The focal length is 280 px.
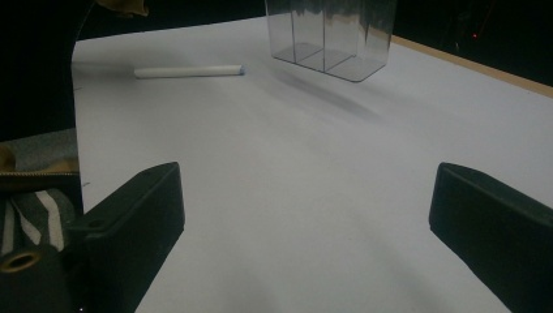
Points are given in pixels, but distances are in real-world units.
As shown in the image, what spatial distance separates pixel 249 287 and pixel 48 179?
188mm

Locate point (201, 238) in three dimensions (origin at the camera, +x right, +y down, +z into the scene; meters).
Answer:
(-0.049, 0.054, 0.186)

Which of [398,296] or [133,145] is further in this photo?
[133,145]

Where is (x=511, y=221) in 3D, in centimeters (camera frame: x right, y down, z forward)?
(5.6, 1.5, 6.7)

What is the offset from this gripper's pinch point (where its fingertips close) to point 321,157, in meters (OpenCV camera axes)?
(0.032, -0.006, 0.143)

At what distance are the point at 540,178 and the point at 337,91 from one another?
0.213 metres

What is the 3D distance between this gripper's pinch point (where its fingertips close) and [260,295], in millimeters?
86

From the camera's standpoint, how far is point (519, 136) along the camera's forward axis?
287 mm

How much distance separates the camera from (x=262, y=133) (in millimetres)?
281

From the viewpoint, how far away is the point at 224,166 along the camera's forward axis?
242 mm

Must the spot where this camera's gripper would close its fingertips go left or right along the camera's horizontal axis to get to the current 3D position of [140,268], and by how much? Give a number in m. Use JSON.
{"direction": "left", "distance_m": 0.041}

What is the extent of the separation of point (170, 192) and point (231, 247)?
0.110m

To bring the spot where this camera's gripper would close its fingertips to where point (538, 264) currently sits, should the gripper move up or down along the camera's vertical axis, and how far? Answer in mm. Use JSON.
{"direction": "down", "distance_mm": 17}

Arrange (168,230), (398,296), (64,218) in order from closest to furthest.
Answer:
(168,230)
(398,296)
(64,218)

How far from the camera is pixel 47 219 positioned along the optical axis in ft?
0.668

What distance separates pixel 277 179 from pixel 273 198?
0.070 ft

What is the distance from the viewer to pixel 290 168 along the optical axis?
24.2cm

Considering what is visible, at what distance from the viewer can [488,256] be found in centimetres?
7.3

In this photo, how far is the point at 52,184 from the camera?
22.6 cm

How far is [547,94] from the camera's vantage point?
1.293 feet

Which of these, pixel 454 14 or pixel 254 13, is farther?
pixel 454 14

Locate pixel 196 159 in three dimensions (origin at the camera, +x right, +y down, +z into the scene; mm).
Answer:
(-70, 3, 248)

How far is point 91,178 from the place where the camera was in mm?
226

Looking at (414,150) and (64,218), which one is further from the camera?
(414,150)

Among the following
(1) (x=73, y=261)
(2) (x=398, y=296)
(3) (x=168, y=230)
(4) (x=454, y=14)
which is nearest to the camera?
(1) (x=73, y=261)

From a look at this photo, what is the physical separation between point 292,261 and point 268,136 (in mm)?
136

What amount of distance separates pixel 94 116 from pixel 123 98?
0.043 metres
